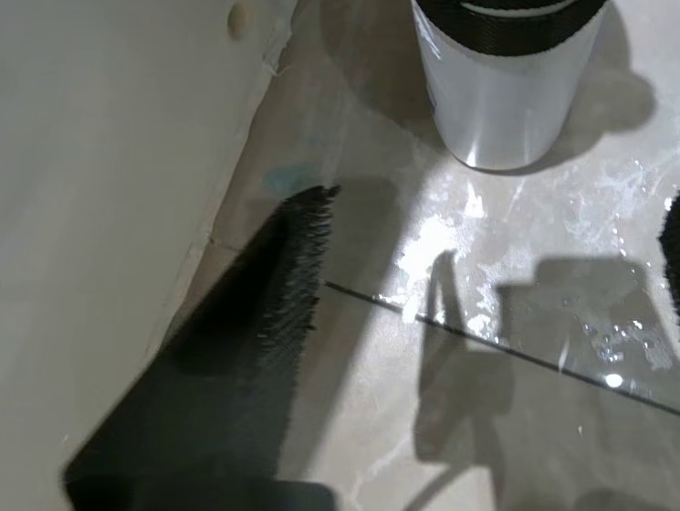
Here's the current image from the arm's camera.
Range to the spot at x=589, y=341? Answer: 25.8 cm.
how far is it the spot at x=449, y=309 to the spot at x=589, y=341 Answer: 6.7 cm.
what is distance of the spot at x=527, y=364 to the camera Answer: 26.2 cm.
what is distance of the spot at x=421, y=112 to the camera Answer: 29.7 cm.
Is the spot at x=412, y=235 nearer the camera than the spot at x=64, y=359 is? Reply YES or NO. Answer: NO.
